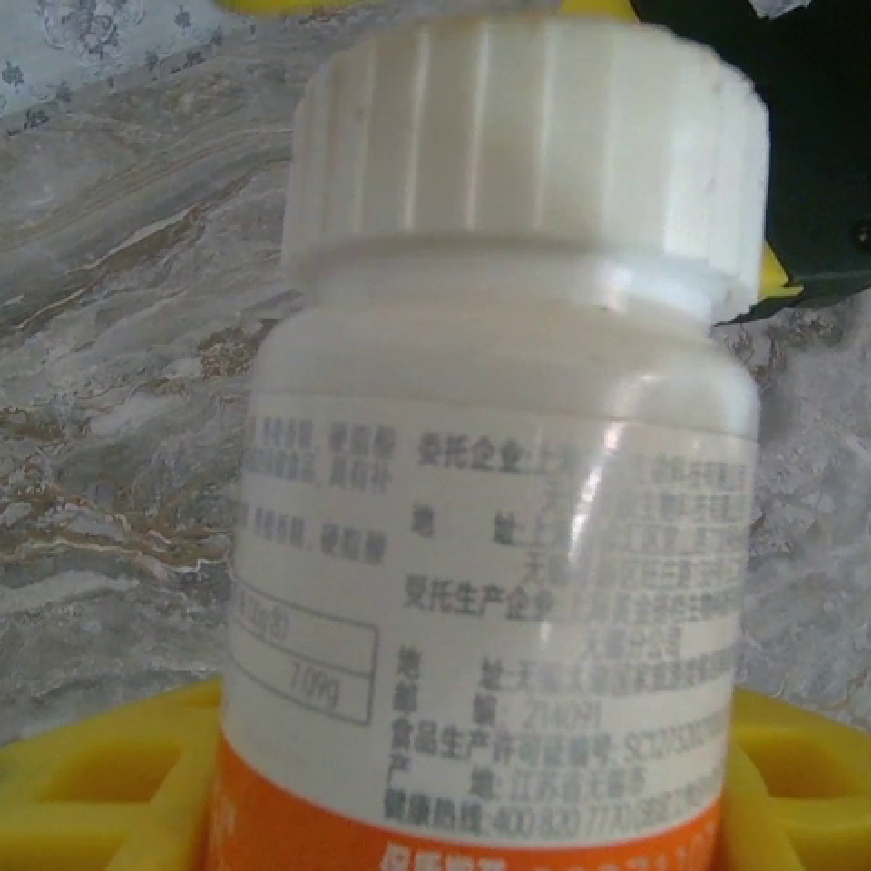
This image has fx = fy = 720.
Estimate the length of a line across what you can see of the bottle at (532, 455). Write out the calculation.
Actual span ≈ 4.2 cm
Edge pixels: (246, 431), (752, 475)
Span in pixels = √((752 - 246)² + (475 - 431)²) = 508 px
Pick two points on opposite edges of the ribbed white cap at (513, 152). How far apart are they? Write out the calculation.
Actual span ≈ 3.9 cm
Edge pixels: (296, 130), (765, 179)
Span in pixels = √((765 - 296)² + (179 - 130)²) = 472 px
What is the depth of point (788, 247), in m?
0.10
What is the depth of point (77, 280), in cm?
34.2
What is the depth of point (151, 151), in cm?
40.2
